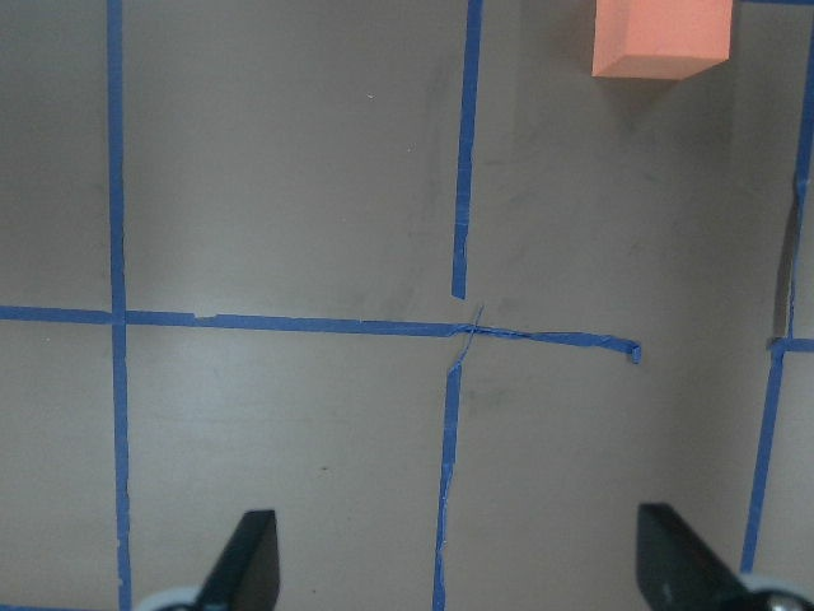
TCP to the orange block @ x=649, y=38, side/vertical/depth components?
1: right 5.0 inches, up 7.8 inches, forward 7.9 inches
2: left 5.0 inches, down 7.8 inches, forward 7.9 inches
3: left 5.0 inches, up 7.8 inches, forward 7.9 inches
4: right 5.0 inches, down 7.8 inches, forward 7.9 inches
-> 1
